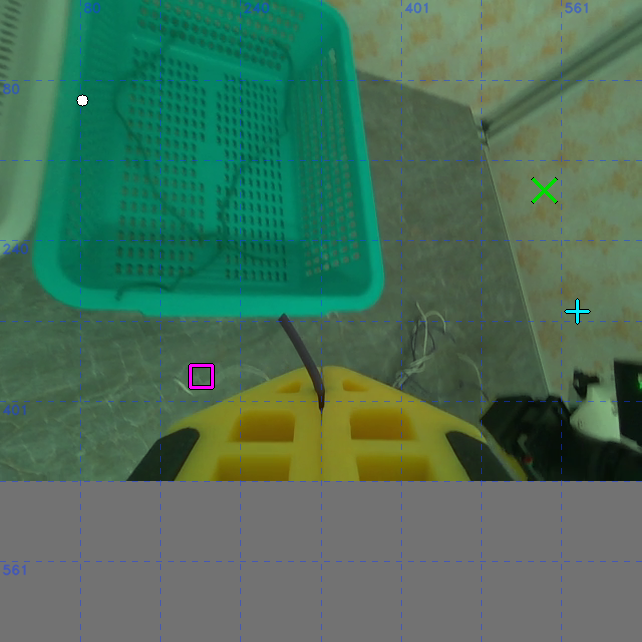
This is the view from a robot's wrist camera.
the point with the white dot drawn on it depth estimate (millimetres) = 288
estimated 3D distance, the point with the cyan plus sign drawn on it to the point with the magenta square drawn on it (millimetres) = 591
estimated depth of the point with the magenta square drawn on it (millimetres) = 354
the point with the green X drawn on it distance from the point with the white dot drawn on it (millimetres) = 699
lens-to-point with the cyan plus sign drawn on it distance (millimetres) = 629
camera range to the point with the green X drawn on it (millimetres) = 687
